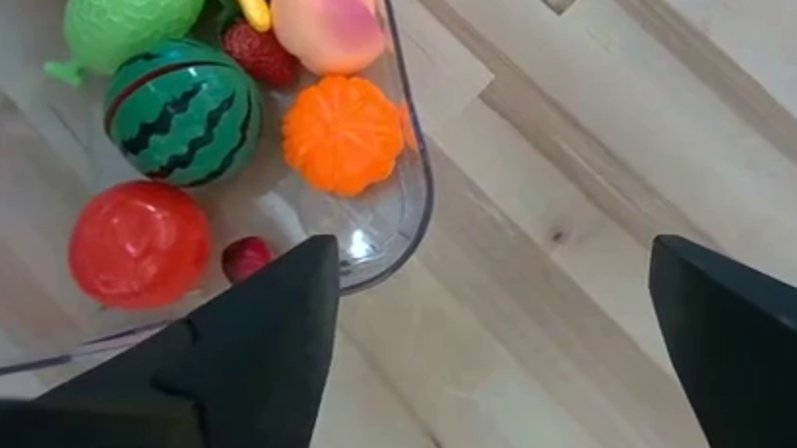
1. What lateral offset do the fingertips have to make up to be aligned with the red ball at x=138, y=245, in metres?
0.135 metres to the left
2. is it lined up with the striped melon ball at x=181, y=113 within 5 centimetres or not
No
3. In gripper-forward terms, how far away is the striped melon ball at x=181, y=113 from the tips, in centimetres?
13.5 centimetres
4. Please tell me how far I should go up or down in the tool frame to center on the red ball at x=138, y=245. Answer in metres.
0.066 metres down
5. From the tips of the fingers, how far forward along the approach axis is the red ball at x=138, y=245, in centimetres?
12.3 centimetres
